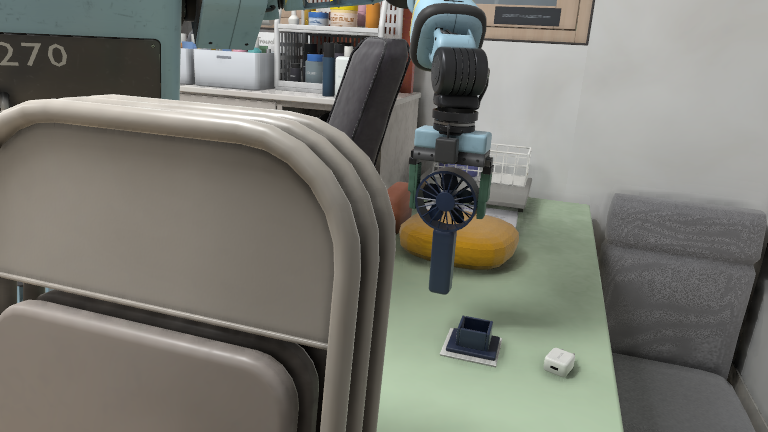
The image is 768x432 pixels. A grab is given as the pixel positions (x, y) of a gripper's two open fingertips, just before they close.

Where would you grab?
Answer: [[541, 360], [577, 373]]

